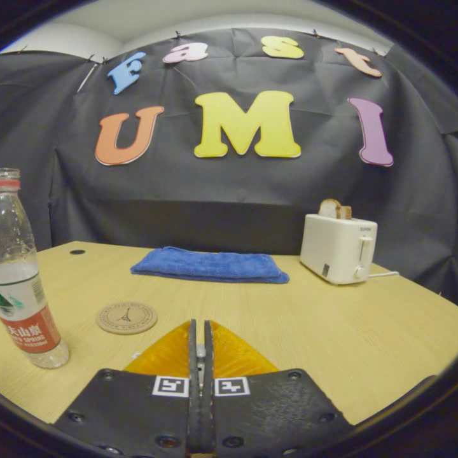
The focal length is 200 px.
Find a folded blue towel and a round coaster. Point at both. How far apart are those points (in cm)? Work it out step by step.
Folded blue towel: pixel (209, 266), depth ≈ 48.9 cm
Round coaster: pixel (127, 317), depth ≈ 27.0 cm
Offset across the image ≈ 14.1 cm
Depth offset = 48.9 - 27.0 = 21.9 cm
Straight-line distance = √(offset across the image² + depth offset²) = √(14.1² + 21.9²) = 26.0 cm
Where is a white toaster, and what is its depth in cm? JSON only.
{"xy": [340, 249], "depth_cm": 38.1}
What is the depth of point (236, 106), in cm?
61.3
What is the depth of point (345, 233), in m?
0.368
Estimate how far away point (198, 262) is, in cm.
51.6
